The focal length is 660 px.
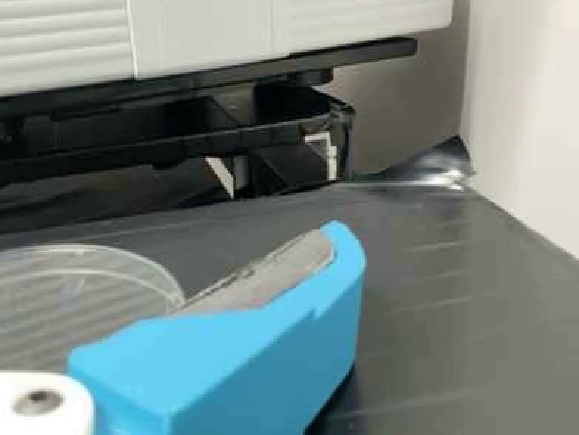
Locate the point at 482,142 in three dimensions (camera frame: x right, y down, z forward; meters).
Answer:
(0.121, -0.048, 0.424)

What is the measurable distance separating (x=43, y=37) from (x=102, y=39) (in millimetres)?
25

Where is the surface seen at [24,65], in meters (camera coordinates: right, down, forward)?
(-0.112, -0.064, 0.271)

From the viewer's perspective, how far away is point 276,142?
369 mm

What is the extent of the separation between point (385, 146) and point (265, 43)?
22.7 centimetres

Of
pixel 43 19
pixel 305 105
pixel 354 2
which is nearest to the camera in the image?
pixel 43 19

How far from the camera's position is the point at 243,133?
1.189ft

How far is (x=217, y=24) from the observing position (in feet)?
0.991

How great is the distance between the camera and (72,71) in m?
0.281

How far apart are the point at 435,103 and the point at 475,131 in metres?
0.040

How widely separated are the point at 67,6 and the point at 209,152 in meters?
0.116

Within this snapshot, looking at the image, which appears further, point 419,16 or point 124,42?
point 419,16

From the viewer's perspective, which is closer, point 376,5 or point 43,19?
point 43,19

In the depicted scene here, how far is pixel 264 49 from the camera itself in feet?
1.045

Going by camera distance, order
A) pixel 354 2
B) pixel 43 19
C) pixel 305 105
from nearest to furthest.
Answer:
pixel 43 19, pixel 354 2, pixel 305 105

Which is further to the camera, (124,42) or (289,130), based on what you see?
(289,130)

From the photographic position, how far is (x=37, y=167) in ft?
1.111

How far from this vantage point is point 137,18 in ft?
0.932

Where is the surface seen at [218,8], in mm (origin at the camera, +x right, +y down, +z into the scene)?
(-32, -97, 299)

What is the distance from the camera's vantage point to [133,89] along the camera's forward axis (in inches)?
12.23

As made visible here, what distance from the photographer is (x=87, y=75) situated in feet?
0.935

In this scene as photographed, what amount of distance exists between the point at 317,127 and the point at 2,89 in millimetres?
170

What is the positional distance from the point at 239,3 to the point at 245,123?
83 mm
